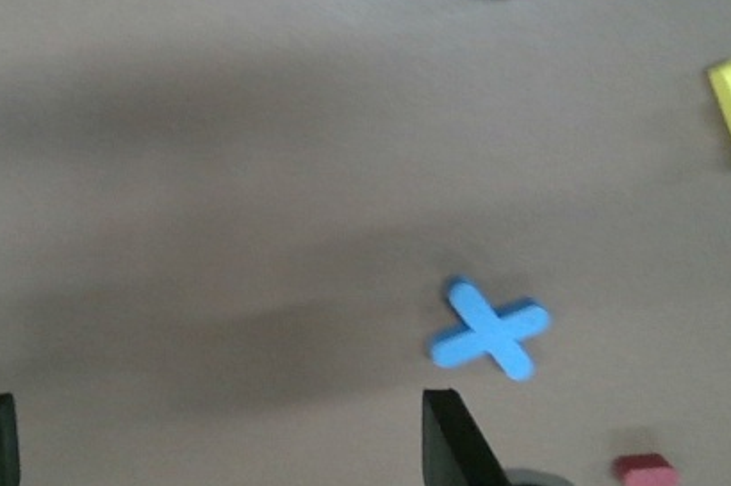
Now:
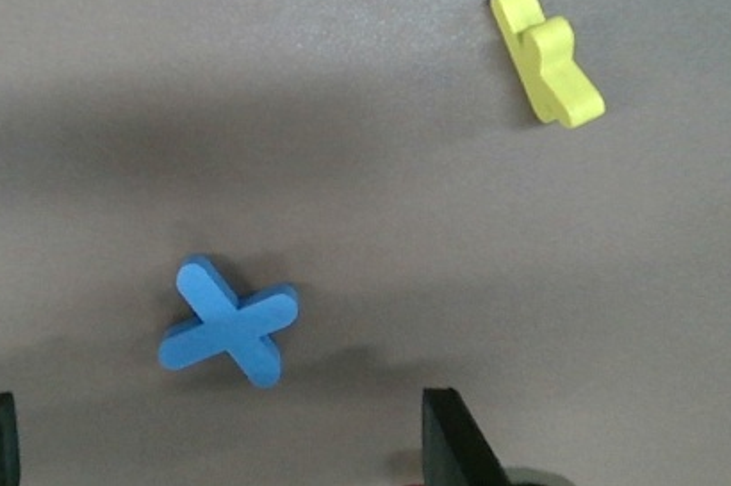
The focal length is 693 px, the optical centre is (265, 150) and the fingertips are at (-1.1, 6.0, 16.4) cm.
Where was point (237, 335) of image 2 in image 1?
[498, 339]
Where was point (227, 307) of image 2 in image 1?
[491, 317]
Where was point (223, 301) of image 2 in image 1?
[488, 313]
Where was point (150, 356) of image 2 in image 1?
[421, 355]
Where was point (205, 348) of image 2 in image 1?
[471, 348]
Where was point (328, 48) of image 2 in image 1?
[571, 107]
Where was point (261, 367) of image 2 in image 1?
[517, 363]
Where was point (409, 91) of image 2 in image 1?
[636, 141]
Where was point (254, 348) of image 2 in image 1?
[510, 348]
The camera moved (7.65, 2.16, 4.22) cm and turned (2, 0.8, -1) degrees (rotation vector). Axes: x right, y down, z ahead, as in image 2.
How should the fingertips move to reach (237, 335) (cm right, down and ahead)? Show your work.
In image 1: (498, 339)
Lens distortion: small
Corrected for the turn = (498, 339) rotated by (-2, -0.8, 1) degrees = (486, 368)
Parallax in x = 486 − 237 = 249 px
Pixels from centre = 486 − 265 = 221 px
Depth = (focal length × move right − pixels from centre × move ahead) ÷ parallax = (693 × 7.65 − 221 × 4.22) ÷ 249 = (5301.45 − 932.62) ÷ 249 = 4368.83 ÷ 249 = 17.5 cm
Right of the camera = (x − centre x) × depth ÷ focal length = (237 − 265) × 17.5 ÷ 693 = -0.7 cm
Down from the camera = (y − centre y) × depth ÷ focal length = (335 − 150) × 17.5 ÷ 693 = 4.7 cm
Offset = (right, down, depth) − fingertips = (-0.7, 4.7, 17.5) − (-1.1, 6.0, 16.4) = (0.4, -1.3, 1.1) cm
Between the fingers? maybe
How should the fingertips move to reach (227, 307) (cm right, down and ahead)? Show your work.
In image 1: (491, 317)
Lens distortion: small
Corrected for the turn = (491, 317) rotated by (-2, -0.8, 1) degrees = (479, 346)
Parallax in x = 479 − 227 = 252 px
Pixels from centre = 479 − 265 = 214 px
Depth = (focal length × move right − pixels from centre × move ahead) ÷ parallax = (693 × 7.65 − 214 × 4.22) ÷ 252 = (5301.45 − 903.08) ÷ 252 = 4398.37 ÷ 252 = 17.5 cm
Right of the camera = (x − centre x) × depth ÷ focal length = (227 − 265) × 17.5 ÷ 693 = -1.0 cm
Down from the camera = (y − centre y) × depth ÷ focal length = (307 − 150) × 17.5 ÷ 693 = 4.0 cm
Offset = (right, down, depth) − fingertips = (-1.0, 4.0, 17.5) − (-1.1, 6.0, 16.4) = (0.1, -2.0, 1.1) cm
Between the fingers? no
